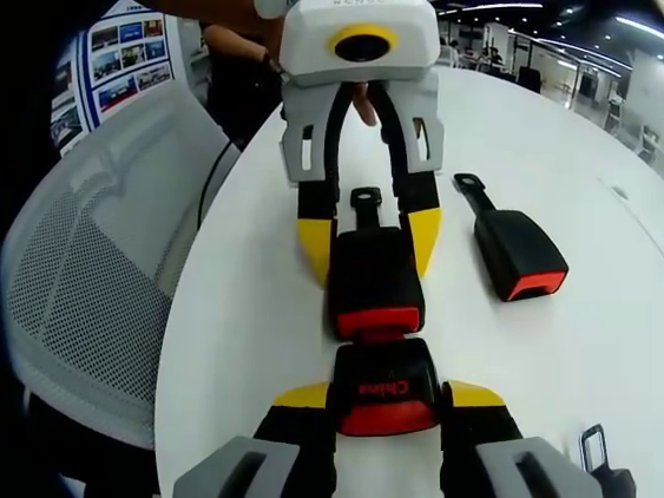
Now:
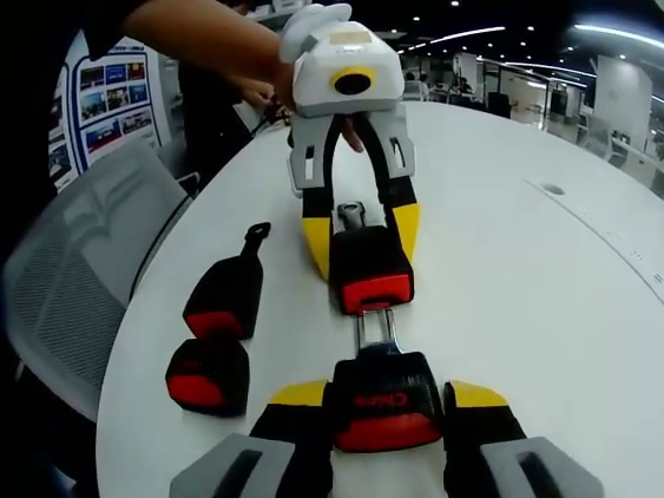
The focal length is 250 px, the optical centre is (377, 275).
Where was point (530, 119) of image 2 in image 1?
[558, 98]
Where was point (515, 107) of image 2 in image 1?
[544, 84]
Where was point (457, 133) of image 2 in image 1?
[517, 110]
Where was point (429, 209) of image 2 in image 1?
[533, 192]
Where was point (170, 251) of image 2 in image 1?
[231, 208]
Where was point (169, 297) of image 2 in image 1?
[253, 268]
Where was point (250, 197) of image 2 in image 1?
hidden
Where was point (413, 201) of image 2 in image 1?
moved
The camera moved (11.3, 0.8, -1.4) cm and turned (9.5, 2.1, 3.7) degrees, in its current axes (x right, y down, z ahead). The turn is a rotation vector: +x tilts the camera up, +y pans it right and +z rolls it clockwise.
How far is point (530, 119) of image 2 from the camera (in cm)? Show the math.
In image 1: (558, 98)
Lens distortion: too large to triangulate
Estimated depth ~ 352.8 cm
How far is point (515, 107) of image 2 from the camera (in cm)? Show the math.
In image 1: (544, 84)
Lens distortion: too large to triangulate
Estimated depth ~ 358.9 cm
